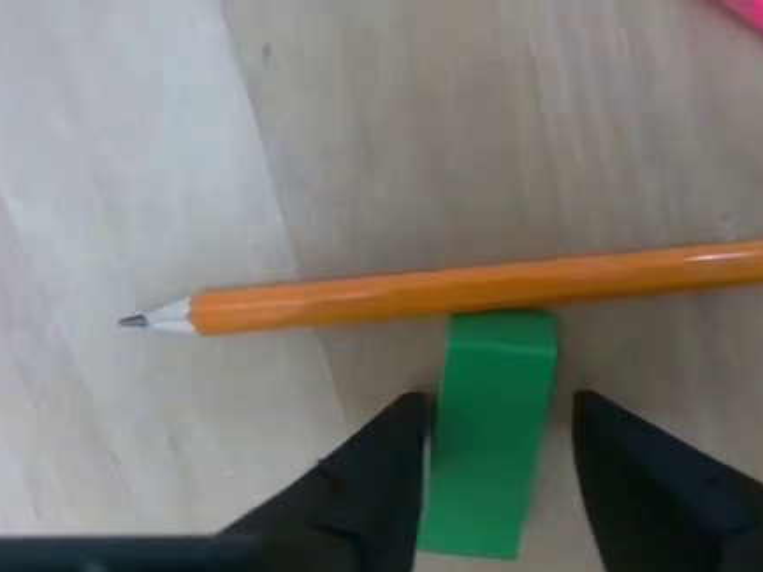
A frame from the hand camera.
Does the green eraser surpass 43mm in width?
Nope
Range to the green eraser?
92mm
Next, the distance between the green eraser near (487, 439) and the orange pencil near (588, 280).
31mm
